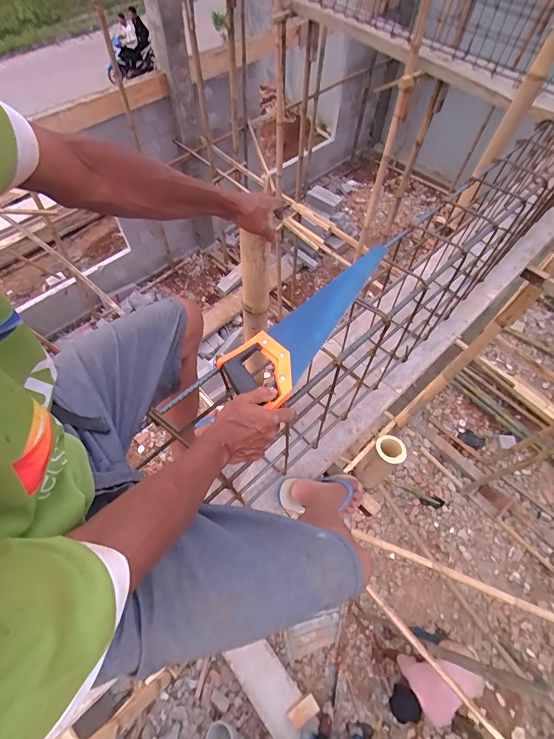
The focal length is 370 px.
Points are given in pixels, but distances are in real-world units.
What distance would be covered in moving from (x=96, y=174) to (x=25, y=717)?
1.450 feet

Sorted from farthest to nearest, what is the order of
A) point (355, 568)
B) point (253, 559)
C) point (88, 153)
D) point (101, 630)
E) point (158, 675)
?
point (158, 675) → point (355, 568) → point (253, 559) → point (88, 153) → point (101, 630)

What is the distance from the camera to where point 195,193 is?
516mm

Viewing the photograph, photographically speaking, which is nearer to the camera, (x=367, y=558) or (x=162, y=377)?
(x=367, y=558)

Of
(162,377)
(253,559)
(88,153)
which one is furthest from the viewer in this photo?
(162,377)

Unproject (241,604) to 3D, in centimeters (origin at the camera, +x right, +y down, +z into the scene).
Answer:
(-4.0, 26.5, 41.6)

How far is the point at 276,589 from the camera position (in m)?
0.450

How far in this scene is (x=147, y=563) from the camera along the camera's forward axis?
286 mm

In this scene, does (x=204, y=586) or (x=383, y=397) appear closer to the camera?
(x=204, y=586)

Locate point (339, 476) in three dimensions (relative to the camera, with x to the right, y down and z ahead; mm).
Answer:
(179, 303, 1048)

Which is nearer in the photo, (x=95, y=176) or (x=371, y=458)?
(x=95, y=176)

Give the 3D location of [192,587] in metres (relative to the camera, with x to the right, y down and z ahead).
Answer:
(-0.093, 0.239, 0.404)

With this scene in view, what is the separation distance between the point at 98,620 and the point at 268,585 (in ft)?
0.844

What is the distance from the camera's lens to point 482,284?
1462 millimetres

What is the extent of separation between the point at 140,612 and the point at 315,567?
0.711 ft

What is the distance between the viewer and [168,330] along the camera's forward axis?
2.127 feet

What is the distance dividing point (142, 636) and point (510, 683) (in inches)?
76.08

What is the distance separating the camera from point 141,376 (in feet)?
1.936

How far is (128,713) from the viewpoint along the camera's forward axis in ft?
5.208

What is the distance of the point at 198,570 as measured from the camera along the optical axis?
0.418m

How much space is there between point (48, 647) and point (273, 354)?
465mm

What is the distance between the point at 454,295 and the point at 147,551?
1366 mm

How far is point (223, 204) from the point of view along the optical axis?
55.4cm
